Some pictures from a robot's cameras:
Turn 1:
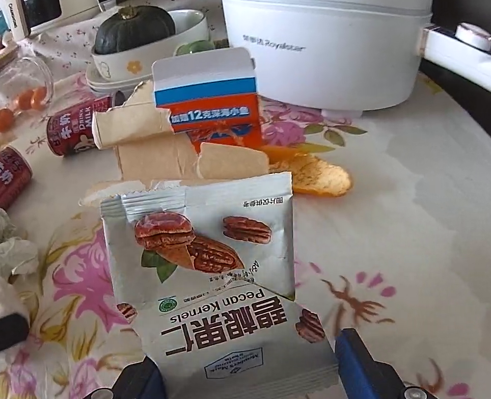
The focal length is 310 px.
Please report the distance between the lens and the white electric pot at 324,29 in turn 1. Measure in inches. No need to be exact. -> I'd say 9 in.
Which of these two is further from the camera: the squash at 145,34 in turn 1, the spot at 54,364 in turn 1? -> I'd go with the squash at 145,34 in turn 1.
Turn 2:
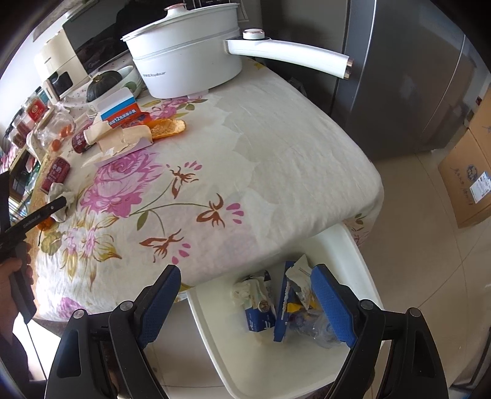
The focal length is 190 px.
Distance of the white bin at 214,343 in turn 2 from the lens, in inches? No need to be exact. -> Estimated at 8 in.
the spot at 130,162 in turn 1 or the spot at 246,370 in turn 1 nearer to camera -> The spot at 246,370 in turn 1 sits closer.
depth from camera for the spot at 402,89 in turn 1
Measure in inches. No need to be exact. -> Its depth is about 11 in.
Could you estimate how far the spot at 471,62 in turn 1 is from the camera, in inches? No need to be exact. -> It's 8 in away.
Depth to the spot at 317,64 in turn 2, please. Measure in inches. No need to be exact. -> About 8 in from the camera.
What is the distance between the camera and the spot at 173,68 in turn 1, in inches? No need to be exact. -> Around 7 in.
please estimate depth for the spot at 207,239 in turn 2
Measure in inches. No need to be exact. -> Approximately 7 in.
